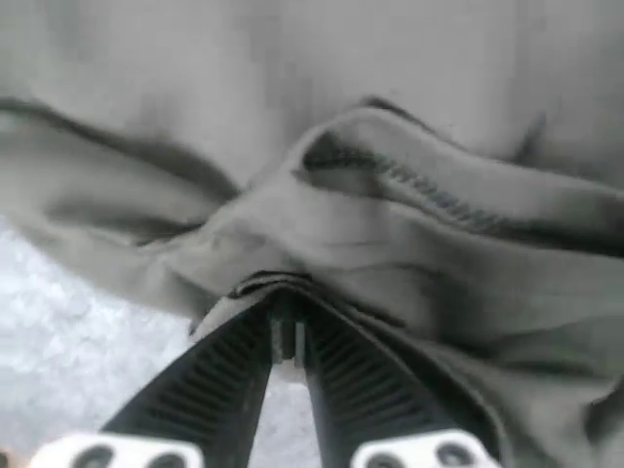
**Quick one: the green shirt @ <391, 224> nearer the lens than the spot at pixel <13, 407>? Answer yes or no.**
Yes

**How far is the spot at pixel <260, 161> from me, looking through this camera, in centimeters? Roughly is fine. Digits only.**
11

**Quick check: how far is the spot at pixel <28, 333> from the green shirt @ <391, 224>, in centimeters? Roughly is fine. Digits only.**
12

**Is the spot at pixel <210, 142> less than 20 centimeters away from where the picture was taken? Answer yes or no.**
Yes

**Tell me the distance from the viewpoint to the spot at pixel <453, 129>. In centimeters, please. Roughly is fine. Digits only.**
10

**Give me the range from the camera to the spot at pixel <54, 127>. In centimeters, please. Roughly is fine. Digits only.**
11

